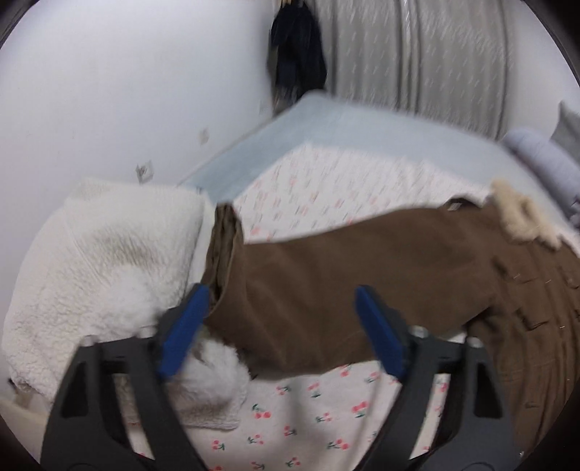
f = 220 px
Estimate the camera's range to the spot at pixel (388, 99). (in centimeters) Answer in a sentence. The distance from the camera to the spot at pixel (388, 99) is 179.0 cm.
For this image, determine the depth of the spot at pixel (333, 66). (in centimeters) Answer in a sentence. Measured from the camera, the spot at pixel (333, 66) is 178.7 cm away.
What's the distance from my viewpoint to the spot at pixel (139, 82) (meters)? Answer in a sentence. Relative to the camera, the spot at pixel (139, 82) sits at a depth of 0.735 m.
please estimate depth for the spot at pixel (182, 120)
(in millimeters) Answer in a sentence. The z-distance from the camera to the spot at pixel (182, 120) is 1094 mm.
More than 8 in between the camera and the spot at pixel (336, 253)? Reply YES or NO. YES
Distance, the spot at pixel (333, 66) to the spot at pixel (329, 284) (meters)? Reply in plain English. Straight-line distance, the spot at pixel (333, 66) to the spot at pixel (329, 284): 2.361 m.
